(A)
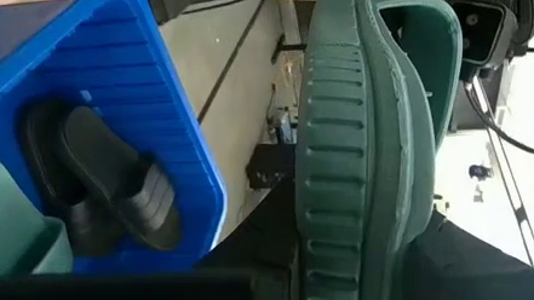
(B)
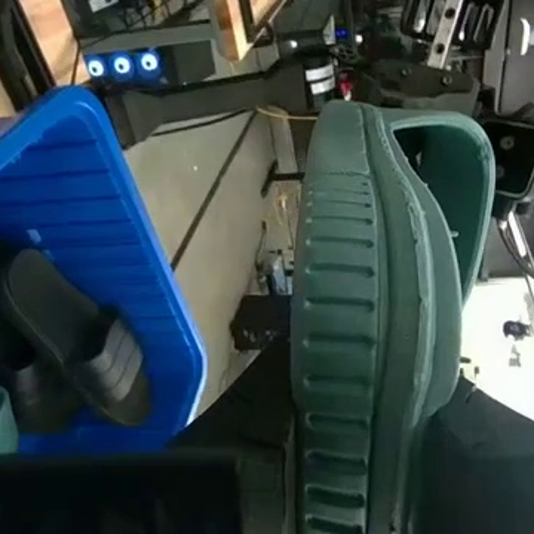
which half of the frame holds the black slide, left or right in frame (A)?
left

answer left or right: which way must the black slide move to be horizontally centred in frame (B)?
right

